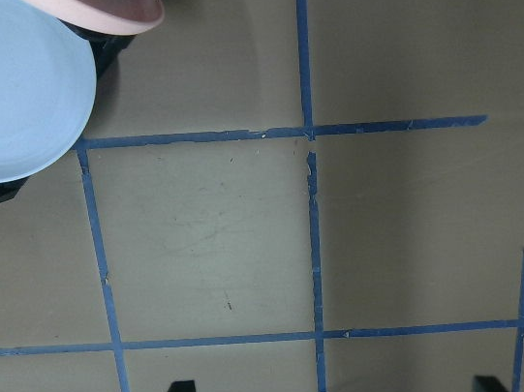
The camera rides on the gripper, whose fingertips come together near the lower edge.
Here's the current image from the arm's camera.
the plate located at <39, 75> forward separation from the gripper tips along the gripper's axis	26 cm
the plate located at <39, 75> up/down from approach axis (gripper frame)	up: 17 cm
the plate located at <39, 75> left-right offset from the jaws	left: 25 cm
